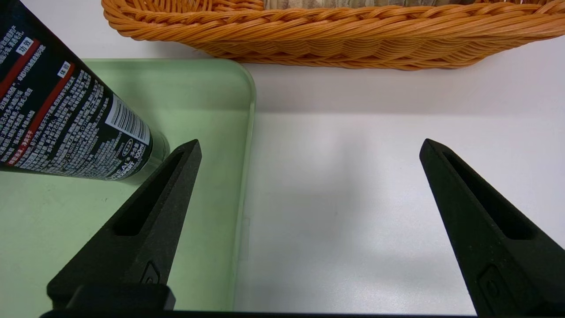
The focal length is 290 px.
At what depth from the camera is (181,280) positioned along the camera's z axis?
20.7 centimetres

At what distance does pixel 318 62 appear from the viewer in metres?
0.235

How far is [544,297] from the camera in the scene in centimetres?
6.1

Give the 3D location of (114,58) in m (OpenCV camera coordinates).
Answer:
(-0.152, -0.091, 0.252)

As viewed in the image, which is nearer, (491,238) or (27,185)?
(491,238)

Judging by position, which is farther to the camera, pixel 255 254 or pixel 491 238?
pixel 255 254

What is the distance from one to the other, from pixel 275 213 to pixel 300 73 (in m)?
0.121

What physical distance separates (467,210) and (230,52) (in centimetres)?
20.3

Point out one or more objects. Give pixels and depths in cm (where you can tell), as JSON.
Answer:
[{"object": "orange basket", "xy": [330, 39]}, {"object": "tube", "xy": [66, 119], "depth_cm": 15.2}]

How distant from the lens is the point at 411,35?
152mm

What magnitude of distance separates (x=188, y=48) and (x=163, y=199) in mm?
223

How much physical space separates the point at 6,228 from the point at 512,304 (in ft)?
1.071

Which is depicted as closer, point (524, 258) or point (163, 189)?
point (524, 258)

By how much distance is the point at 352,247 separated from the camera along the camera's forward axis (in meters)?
0.204

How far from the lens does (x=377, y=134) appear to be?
0.226 meters

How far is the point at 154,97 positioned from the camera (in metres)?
0.248

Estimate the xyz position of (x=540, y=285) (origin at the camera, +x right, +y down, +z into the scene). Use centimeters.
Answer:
(5.4, 2.7, 6.1)

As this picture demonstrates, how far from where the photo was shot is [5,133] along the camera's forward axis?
0.131m
